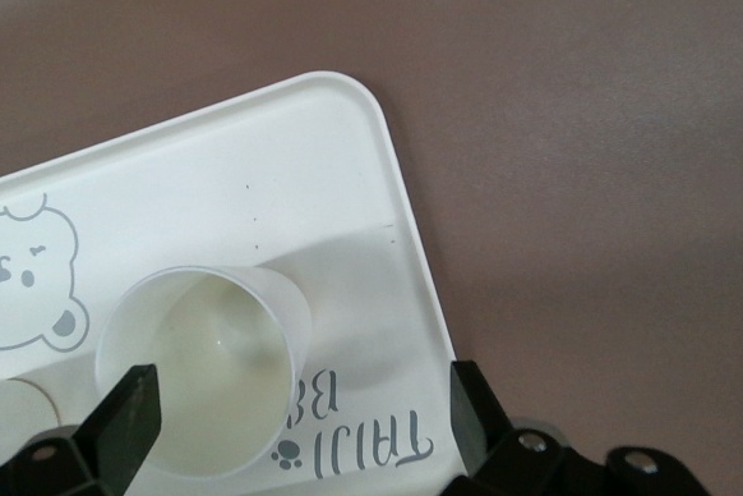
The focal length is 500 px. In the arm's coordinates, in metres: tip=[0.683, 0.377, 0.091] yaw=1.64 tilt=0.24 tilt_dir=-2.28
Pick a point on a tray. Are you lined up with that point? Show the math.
Tray: pixel (278, 177)
Where the gripper would land: (345, 317)
Error right in the image ≈ -0.034 m
Error up in the image ≈ 0.073 m
Image right, in the arm's axes = (cos(yaw), sin(yaw)) = (cos(1.64), sin(1.64)) = (-0.069, 0.998)
Image up, in the arm's axes = (-sin(yaw), cos(yaw)) = (-0.998, -0.069)
Move = error right × image right + error up × image up = -0.034 × (-0.069, 0.998) + 0.073 × (-0.998, -0.069) = (-0.071, -0.039) m
Goal = tip + move = (0.683, 0.377) + (-0.071, -0.039) = (0.612, 0.338) m
Length of the move = √((-0.071)² + (-0.039)²) = 0.081 m
Lined up (within 0.02 m)? 0.081 ≥ 0.02, so no
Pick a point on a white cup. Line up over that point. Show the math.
White cup: pixel (225, 333)
Where the gripper would land: (345, 317)
Error right in the image ≈ -0.065 m
Error up in the image ≈ -0.010 m
Image right, in the arm's axes = (cos(yaw), sin(yaw)) = (cos(1.64), sin(1.64)) = (-0.069, 0.998)
Image up, in the arm's axes = (-sin(yaw), cos(yaw)) = (-0.998, -0.069)
Move = error right × image right + error up × image up = -0.065 × (-0.069, 0.998) + (-0.010) × (-0.998, -0.069) = (0.014, -0.064) m
Goal = tip + move = (0.683, 0.377) + (0.014, -0.064) = (0.697, 0.313) m
Length of the move = √(0.014² + (-0.064)²) = 0.066 m
Lined up before moving (within 0.02 m)? 0.066 ≥ 0.02, so no
